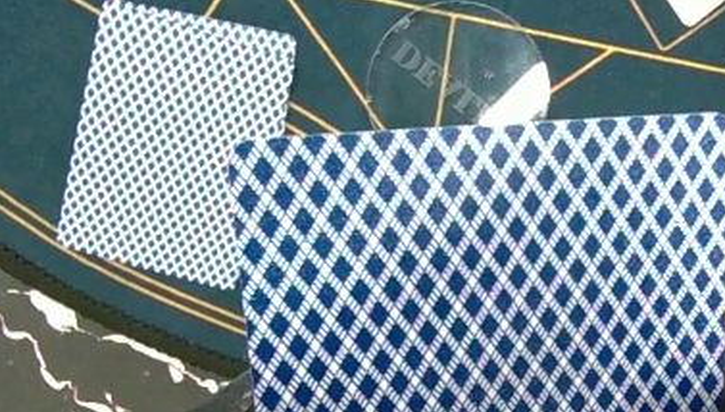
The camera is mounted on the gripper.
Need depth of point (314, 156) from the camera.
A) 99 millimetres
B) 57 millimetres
A) 99 millimetres
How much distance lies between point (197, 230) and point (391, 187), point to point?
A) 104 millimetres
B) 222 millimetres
B) 222 millimetres
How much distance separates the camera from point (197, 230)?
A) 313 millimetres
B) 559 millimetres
A) 313 millimetres
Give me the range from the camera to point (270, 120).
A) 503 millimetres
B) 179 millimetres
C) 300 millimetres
C) 300 millimetres
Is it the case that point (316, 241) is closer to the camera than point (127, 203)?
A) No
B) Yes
B) Yes
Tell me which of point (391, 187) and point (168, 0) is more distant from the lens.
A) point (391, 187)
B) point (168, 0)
B) point (168, 0)
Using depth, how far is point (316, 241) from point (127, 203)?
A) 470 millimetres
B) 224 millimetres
B) 224 millimetres
